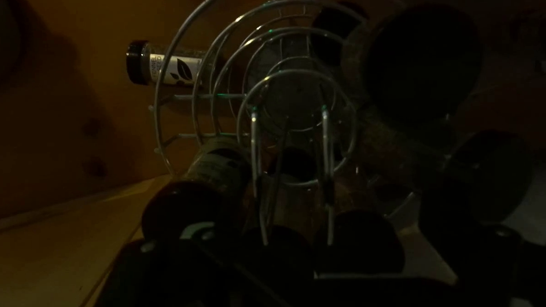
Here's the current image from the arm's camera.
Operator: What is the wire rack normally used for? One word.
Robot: Storage
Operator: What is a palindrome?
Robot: A palindrome is a word or phrase that reads the same forwards and backwards.
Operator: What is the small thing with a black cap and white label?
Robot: A small bottle
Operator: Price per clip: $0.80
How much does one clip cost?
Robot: $0.80
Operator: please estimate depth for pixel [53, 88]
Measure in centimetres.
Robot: 39.3
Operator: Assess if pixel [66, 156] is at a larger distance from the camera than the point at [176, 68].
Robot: yes
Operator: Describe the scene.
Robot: This is a very dark view of a wire rack with curved metal rings, surrounded by several shadowy jars or bottles. A small bottle with a black cap and a white label lies at the upper left. The surface behind it looks brown, and a lighter edge shows at the lower left.
